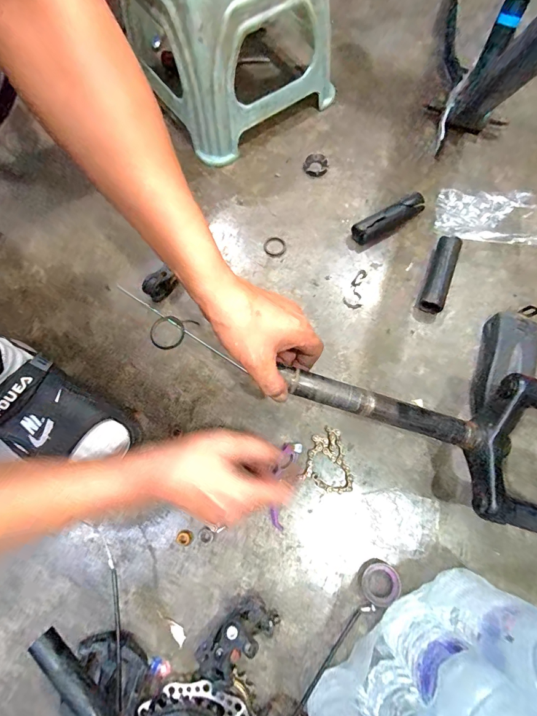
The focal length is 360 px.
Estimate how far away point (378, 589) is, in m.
0.404
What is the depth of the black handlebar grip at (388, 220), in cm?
54.8
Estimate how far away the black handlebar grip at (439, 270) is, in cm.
52.1
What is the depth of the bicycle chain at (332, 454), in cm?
46.0
